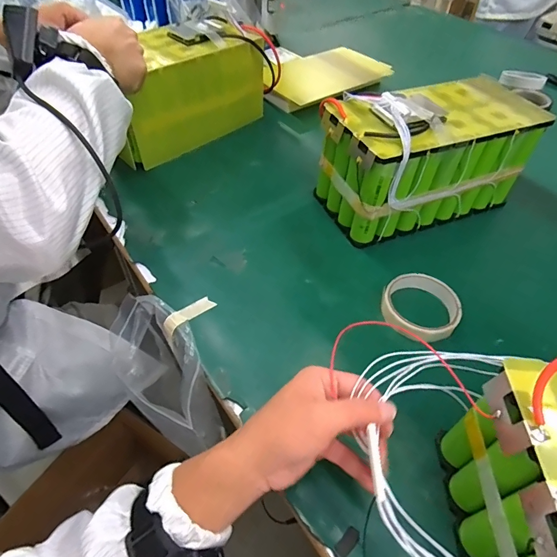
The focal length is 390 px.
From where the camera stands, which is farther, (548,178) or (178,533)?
(548,178)

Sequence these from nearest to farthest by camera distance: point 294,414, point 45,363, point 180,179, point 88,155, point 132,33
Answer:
point 294,414, point 88,155, point 132,33, point 45,363, point 180,179

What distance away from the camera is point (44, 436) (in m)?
0.589

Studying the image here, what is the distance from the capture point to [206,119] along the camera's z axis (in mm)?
673

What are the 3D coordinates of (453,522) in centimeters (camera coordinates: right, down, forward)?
(14.5, 20.2, 32.4)

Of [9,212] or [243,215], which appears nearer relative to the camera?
[9,212]

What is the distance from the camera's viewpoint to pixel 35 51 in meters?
0.382

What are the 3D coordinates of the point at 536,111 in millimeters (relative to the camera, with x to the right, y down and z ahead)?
(343, -222, 523)

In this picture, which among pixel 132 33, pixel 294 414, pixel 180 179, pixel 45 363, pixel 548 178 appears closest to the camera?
pixel 294 414

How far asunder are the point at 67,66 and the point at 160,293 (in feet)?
0.840

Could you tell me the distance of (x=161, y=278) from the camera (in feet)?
1.628

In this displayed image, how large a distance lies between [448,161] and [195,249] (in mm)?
342

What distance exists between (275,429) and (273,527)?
0.482 m

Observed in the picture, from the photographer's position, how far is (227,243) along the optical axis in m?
0.546

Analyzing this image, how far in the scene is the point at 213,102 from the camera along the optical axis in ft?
2.170

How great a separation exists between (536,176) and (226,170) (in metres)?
0.787

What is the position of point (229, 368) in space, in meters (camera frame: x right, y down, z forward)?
(-0.051, 0.095, 0.415)

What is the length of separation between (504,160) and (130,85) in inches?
19.50

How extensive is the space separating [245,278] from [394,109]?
0.274m

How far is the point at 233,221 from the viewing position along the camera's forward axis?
0.577 metres

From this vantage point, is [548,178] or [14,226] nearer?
[14,226]

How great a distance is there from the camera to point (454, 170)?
1.651ft

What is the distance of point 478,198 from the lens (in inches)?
22.58
